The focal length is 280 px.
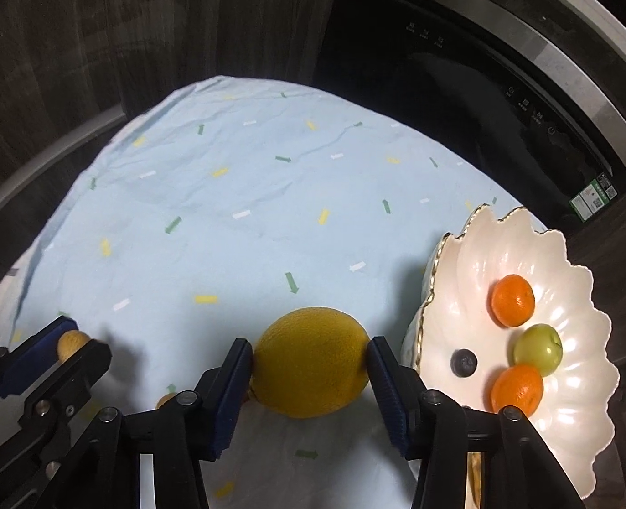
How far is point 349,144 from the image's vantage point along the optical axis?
275 millimetres

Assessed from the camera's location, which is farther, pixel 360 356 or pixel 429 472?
pixel 360 356

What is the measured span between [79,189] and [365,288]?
0.258 metres

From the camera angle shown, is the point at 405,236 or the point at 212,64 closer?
the point at 405,236

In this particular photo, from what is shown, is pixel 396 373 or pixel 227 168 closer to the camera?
pixel 396 373

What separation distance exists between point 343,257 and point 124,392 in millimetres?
181

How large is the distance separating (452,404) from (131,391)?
173 mm

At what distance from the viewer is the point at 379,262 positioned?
0.215 meters

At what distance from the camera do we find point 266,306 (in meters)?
0.180

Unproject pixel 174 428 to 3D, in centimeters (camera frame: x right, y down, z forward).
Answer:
(-3.8, 4.7, 5.9)

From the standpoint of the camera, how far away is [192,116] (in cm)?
24.8

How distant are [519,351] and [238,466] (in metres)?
0.228

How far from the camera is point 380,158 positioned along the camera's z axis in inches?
10.77

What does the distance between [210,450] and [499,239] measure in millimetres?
244

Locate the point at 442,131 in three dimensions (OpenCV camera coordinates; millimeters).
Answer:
(226, -217, 419)

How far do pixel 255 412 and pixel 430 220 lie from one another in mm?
219

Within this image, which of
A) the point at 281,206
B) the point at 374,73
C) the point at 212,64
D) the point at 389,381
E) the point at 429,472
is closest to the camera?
the point at 429,472

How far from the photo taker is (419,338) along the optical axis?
11.8cm

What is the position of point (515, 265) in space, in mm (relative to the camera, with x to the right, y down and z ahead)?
(190, 8, 214)

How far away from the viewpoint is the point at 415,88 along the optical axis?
15.88 inches

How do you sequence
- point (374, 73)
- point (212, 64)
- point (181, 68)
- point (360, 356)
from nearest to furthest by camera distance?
point (360, 356)
point (181, 68)
point (212, 64)
point (374, 73)

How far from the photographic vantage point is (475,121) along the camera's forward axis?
36.1 cm

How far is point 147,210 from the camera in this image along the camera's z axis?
190 mm
